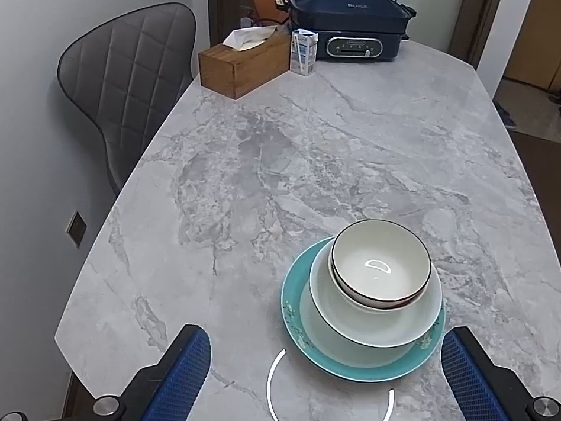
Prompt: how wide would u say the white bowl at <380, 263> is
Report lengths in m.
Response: I'd estimate 0.115 meters.

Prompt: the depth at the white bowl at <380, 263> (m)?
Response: About 0.416 meters.

